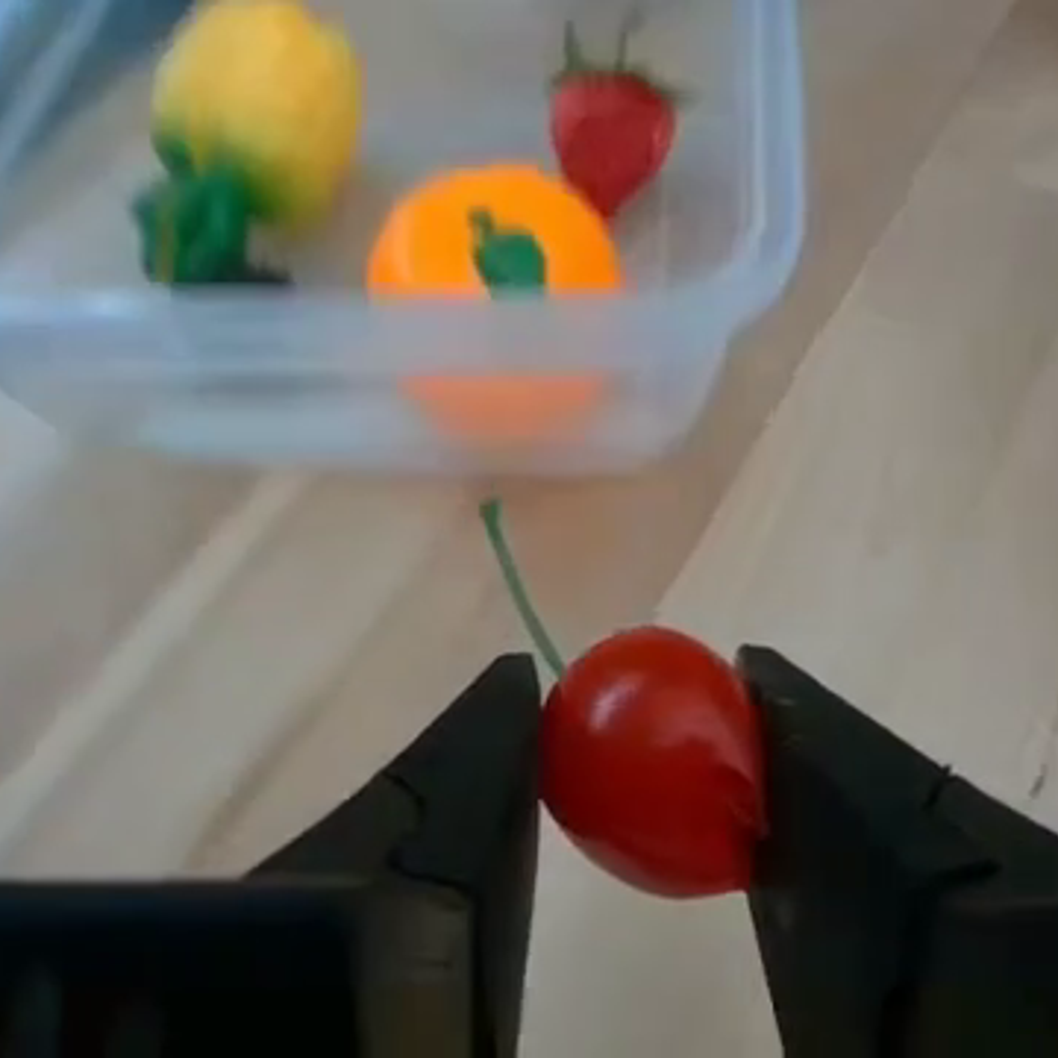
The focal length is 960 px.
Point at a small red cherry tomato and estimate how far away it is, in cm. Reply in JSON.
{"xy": [653, 762], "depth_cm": 8.8}
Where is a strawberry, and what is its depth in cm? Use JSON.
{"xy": [612, 133], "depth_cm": 22.7}
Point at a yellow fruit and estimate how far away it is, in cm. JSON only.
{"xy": [265, 92], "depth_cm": 22.2}
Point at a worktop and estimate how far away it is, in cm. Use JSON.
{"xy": [1009, 354], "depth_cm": 21.2}
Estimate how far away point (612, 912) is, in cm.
16.0
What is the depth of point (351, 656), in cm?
18.8
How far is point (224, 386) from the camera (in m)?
0.185
